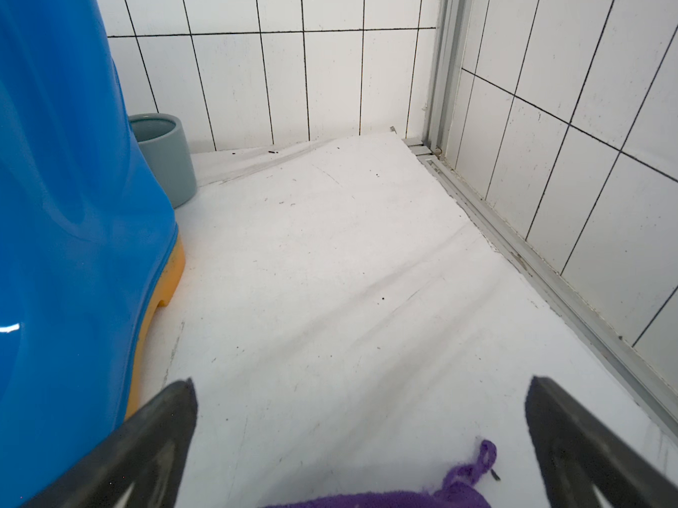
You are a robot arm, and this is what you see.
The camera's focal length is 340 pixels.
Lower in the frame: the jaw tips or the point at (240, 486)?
the point at (240, 486)
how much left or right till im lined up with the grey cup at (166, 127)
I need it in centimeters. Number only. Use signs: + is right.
-20.5
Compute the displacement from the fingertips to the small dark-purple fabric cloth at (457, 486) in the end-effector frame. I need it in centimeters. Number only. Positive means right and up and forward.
+4.9, -10.6, +3.1
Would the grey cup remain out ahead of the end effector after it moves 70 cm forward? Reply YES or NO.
NO
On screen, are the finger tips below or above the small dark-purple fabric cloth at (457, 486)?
above
